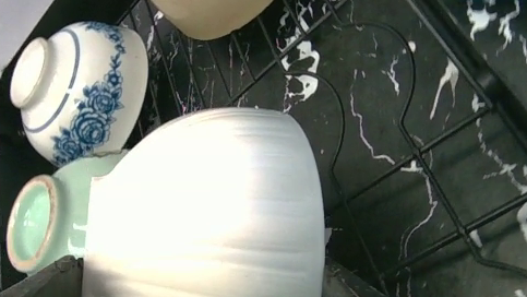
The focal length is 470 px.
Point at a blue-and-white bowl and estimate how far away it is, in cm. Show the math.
Pixel: (79, 79)
Edge pixels: (20, 108), (146, 73)
Size in pixels = sqrt((146 - 20)^2 + (108 - 73)^2) = 131 px
Real size: about 8.8 cm
Depth = focal length * real size / size in pixels = 470 * 8.8 / 131 = 31.6 cm
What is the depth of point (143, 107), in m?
0.362
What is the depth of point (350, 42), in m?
0.249
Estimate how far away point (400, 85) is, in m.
0.224
